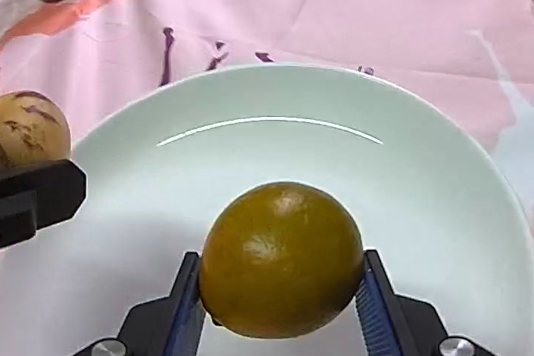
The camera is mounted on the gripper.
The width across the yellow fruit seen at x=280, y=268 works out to 4.0 cm.
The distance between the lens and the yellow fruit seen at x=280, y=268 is 10.2 cm.
